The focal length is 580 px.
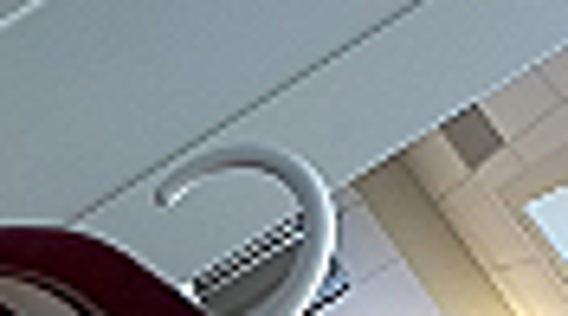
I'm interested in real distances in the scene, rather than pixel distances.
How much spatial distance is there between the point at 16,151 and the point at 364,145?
0.336 metres

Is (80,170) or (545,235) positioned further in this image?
(545,235)

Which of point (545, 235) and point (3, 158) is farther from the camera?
point (545, 235)

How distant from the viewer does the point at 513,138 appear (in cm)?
298.2

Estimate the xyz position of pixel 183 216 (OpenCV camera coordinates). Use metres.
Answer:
(-0.098, 0.057, 0.560)

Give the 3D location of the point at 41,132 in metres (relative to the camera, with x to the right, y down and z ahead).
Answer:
(-0.234, -0.026, 0.543)

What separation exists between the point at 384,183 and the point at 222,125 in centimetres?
359.5

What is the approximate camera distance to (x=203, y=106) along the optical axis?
555mm

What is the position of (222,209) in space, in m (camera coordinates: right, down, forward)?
(-0.060, 0.051, 0.563)

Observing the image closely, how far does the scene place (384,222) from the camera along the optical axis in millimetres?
4024

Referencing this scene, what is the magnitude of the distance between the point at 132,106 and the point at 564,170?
8.745 ft

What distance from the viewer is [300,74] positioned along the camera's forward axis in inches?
22.08

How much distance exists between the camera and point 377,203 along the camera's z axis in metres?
4.038

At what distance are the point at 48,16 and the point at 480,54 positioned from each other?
0.406 m

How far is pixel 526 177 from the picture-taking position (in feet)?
10.084

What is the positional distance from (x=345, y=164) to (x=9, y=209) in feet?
1.081

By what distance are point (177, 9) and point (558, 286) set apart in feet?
11.121

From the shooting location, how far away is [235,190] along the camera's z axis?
1.850 feet

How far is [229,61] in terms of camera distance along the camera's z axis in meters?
0.556

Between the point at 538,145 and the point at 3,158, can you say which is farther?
the point at 538,145

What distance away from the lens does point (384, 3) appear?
1.855ft
